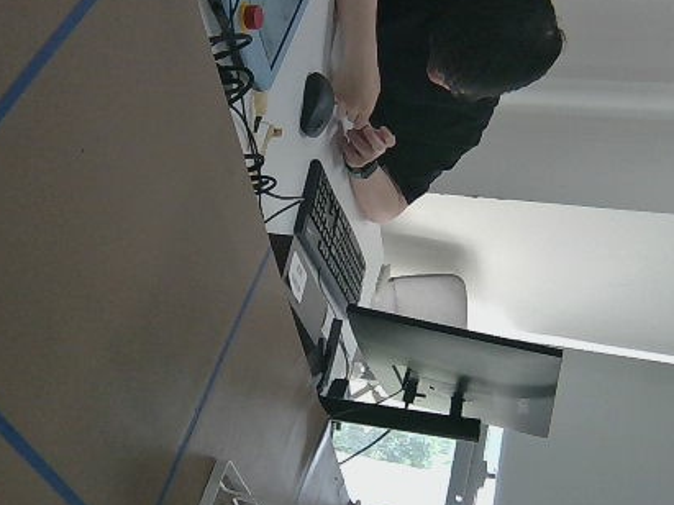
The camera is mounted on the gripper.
Camera-to-point (525, 415) range?
A. 5.20 m
B. 10.18 m
C. 1.36 m
D. 2.66 m
Answer: C
Looking at this photo, what's the depth of point (28, 92)?
A. 0.17 m
B. 0.49 m
C. 0.83 m
D. 0.28 m
Answer: B
I'm checking: point (505, 258) further than 2 m from the camera?
A. No
B. Yes
Answer: B
From the camera, how far is point (422, 172)?
A. 4.85 m
B. 1.70 m
C. 2.41 m
D. 3.42 m
Answer: B
camera to point (512, 263) distance pls
A. 1.42 m
B. 5.10 m
C. 2.69 m
Answer: C
